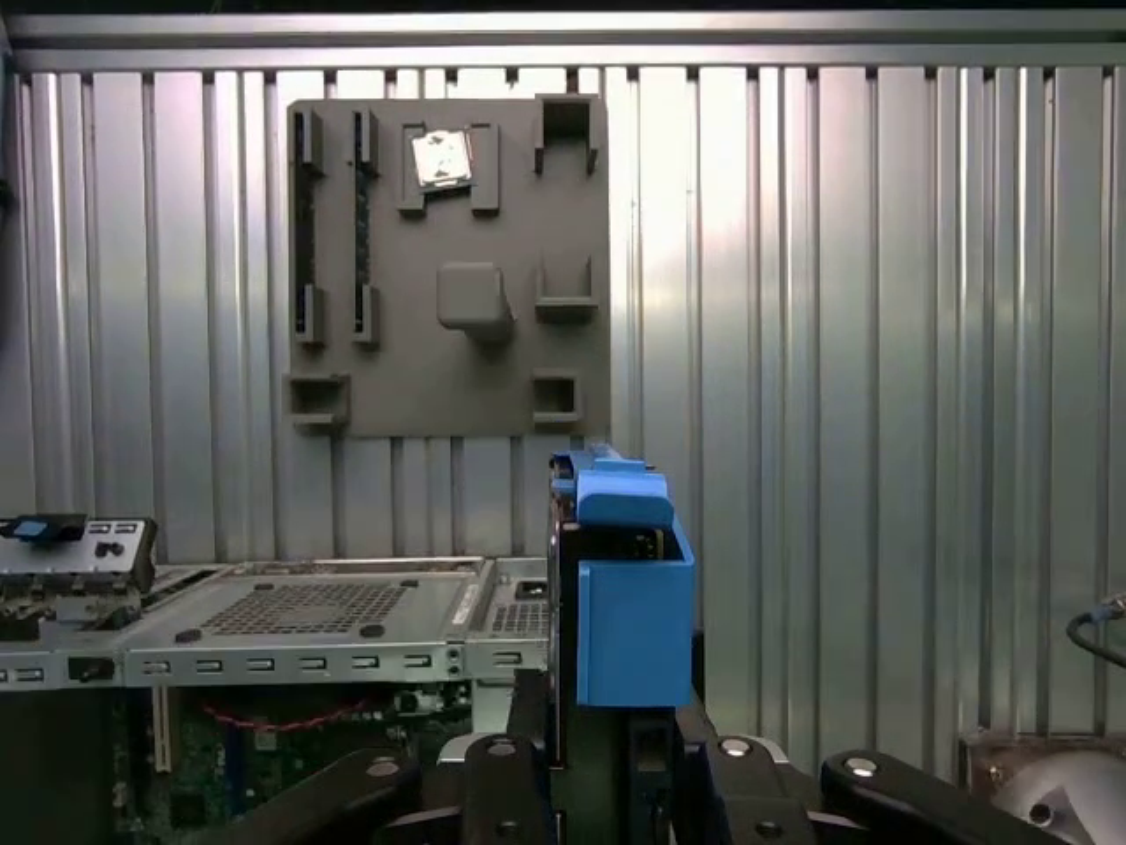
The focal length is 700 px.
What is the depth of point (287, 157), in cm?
42.3
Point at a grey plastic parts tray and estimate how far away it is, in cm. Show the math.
Pixel: (451, 219)
Endpoints: (448, 101), (448, 435)
Size in the image = 435 − 101 = 334 px
True size ≈ 21.4 cm
Distance = focal length × true size ÷ size in the image = 700 × 21.4 ÷ 334 = 44.9 cm
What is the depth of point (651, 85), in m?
0.454
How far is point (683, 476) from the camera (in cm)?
46.0
